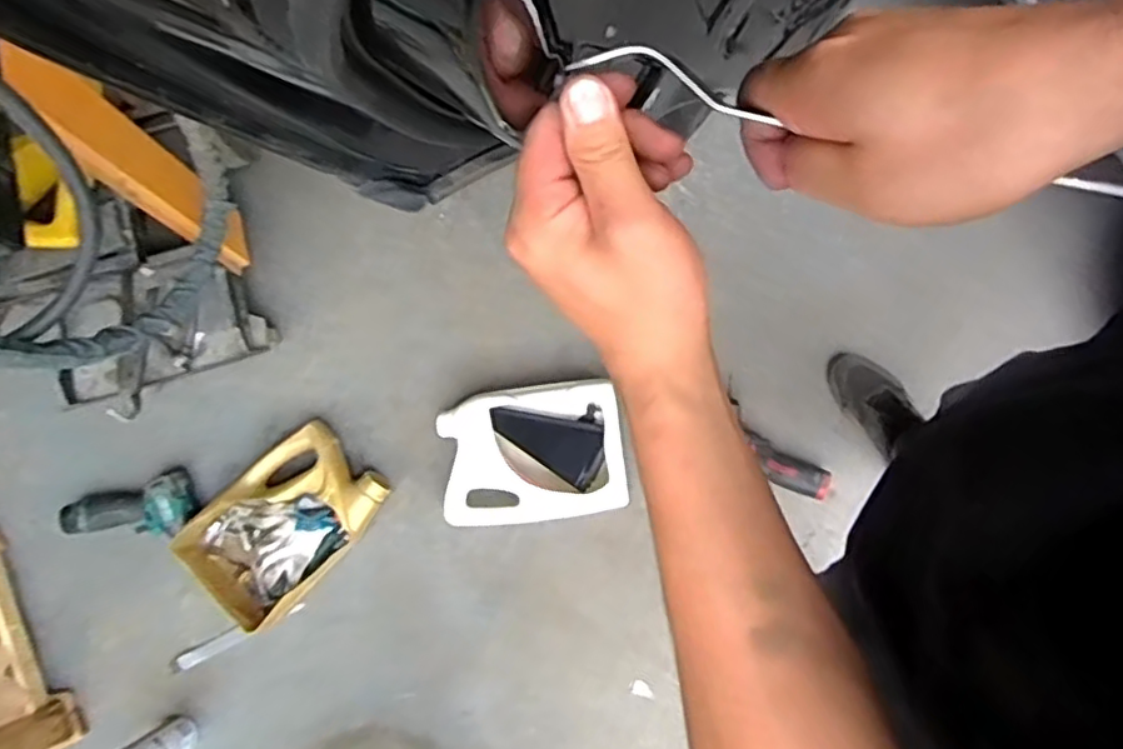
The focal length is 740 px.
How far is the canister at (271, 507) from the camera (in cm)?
122.3
